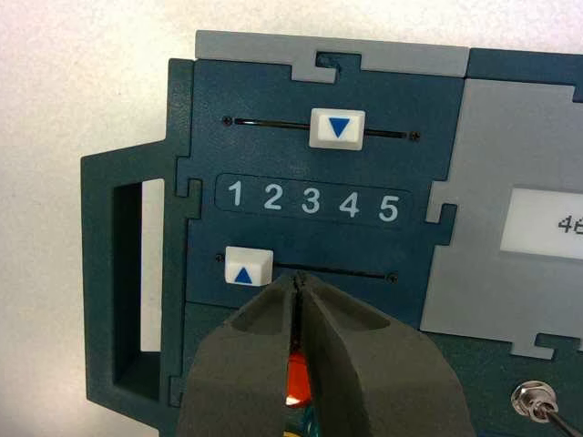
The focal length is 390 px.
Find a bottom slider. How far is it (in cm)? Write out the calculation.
Location: (250, 266)
Opposite edges: (224, 264), (272, 269)
Size in the image = √((272 - 224)² + (269 - 264)²) = 48 px
Real size ≈ 1.9 cm
Distance from the camera = focal length · real size / size in the image = 390 · 1.9 / 48 = 15.4 cm
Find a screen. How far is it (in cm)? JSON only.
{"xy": [577, 228], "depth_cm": 14.4}
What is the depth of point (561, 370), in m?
0.155
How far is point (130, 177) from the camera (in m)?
0.159
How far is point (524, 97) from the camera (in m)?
0.137
